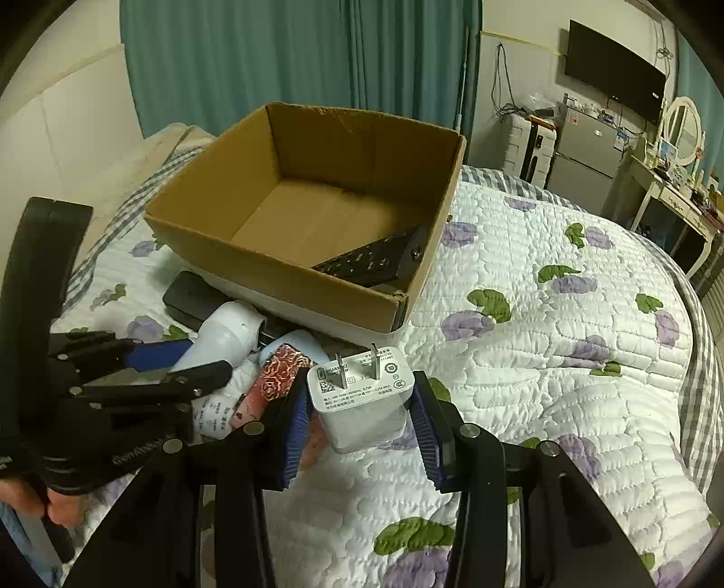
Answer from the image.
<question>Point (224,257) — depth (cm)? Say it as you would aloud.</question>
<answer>sixteen centimetres</answer>
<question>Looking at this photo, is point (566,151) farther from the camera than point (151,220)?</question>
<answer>yes</answer>
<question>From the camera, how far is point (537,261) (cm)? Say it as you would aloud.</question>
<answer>twenty-five centimetres</answer>
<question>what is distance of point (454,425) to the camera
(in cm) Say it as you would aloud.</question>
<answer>seven centimetres</answer>
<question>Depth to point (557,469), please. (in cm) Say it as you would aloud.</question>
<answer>five centimetres</answer>
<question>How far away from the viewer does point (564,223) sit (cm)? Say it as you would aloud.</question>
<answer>twenty-eight centimetres</answer>
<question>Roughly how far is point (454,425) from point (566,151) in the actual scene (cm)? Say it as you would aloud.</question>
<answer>one hundred sixty-six centimetres</answer>
